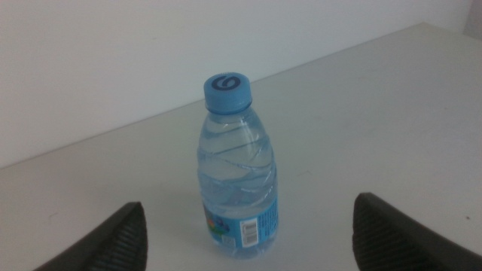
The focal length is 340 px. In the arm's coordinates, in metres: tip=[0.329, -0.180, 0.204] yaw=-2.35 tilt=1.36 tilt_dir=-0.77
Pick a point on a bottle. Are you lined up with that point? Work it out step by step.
Bottle: pixel (239, 177)
Going straight down, the gripper lands: below the image
Gap right in the image ≈ -0.010 m
Gap up in the image ≈ 0.117 m
Image right, in the arm's axes = (cos(yaw), sin(yaw)) = (cos(-2.35), sin(-2.35)) = (-0.703, -0.711)
Image up, in the arm's axes = (-sin(yaw), cos(yaw)) = (0.711, -0.703)
Move = gap right × image right + gap up × image up = -0.010 × (-0.703, -0.711) + 0.117 × (0.711, -0.703) = (0.090, -0.075) m
Goal = tip + move = (0.329, -0.180) + (0.090, -0.075) = (0.419, -0.255) m
Length of the move = √(0.090² + (-0.075)²) = 0.117 m
Lined up (within 0.02 m)? 0.117 ≥ 0.02, so no
